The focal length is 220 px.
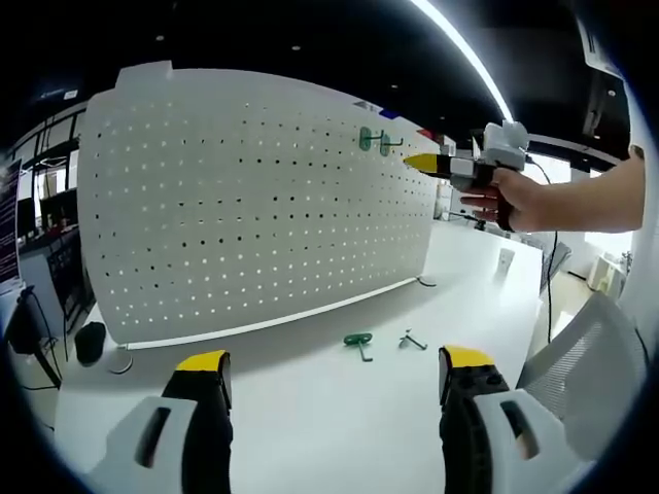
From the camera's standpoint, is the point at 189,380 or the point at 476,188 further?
the point at 476,188

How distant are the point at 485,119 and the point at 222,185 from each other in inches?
192.64

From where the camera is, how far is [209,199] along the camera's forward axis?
0.778 ft

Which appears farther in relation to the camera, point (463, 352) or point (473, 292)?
point (473, 292)

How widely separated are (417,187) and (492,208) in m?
0.21

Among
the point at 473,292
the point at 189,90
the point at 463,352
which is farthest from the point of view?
the point at 473,292

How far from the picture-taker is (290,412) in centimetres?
19.1

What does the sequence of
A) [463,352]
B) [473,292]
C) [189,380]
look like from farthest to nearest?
[473,292]
[463,352]
[189,380]

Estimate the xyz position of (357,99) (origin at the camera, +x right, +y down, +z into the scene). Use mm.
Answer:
(412, -2507, 2951)

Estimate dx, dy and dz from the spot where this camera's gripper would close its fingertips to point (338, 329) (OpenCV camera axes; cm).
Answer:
(1.2, 8.3, 22.8)

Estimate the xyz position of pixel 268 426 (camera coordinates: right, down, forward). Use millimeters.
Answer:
(-69, 186, 168)

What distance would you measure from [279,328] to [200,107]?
1.151ft

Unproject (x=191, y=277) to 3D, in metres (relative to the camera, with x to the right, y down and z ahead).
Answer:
(-0.191, 0.035, 0.248)

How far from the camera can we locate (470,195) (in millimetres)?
293

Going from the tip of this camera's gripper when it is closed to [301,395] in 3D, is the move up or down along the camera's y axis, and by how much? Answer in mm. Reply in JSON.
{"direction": "down", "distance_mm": 122}

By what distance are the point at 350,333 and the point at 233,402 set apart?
21.5cm

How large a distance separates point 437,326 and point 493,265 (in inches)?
24.38

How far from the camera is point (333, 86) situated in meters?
2.62

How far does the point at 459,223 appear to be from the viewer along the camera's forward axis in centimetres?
189.4

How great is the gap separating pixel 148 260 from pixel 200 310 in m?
0.10

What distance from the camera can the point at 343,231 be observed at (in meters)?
0.38

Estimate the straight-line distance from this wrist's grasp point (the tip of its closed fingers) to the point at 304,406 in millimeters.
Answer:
151

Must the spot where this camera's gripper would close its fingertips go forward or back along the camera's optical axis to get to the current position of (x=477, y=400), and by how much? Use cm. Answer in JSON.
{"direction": "back", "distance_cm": 7.3}

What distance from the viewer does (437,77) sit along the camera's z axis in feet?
7.07

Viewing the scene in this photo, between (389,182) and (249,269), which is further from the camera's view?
(389,182)

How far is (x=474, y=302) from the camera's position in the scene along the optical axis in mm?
448

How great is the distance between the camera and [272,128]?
0.830 ft
